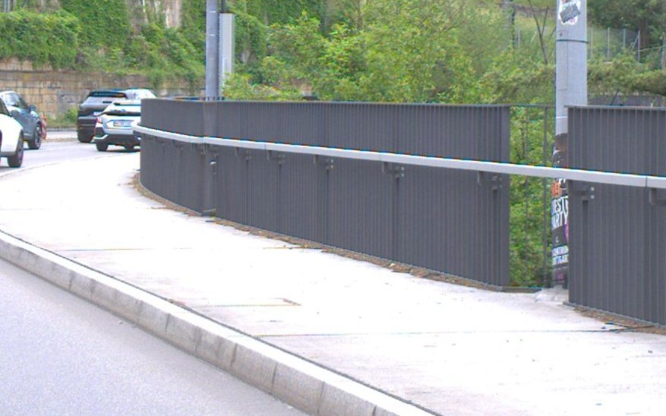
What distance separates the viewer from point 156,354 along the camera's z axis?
15.5 m

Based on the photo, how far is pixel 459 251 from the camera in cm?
1996

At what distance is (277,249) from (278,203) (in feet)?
11.5

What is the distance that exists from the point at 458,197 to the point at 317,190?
473 centimetres

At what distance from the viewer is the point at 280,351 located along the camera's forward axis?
556 inches

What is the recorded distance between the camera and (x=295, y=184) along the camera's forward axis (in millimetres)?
25495

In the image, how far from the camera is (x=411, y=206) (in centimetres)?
2120

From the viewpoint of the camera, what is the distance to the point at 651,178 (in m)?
15.5

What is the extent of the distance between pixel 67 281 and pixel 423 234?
2.93 metres

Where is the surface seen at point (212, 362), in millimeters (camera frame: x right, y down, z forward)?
(-700, 889, 15061)

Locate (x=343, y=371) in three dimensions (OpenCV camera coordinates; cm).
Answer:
(5, 81, 1302)

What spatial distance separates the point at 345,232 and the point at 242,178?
16.6ft

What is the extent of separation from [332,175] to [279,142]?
5.45 feet

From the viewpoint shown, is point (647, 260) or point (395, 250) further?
point (395, 250)

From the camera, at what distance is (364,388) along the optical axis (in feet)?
40.3

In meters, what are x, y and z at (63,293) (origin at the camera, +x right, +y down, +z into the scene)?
(-2.05, 0.65, 19.74)

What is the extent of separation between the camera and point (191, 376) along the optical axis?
14.4 metres

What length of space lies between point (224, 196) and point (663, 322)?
1443 centimetres

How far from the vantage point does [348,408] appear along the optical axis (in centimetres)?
1230
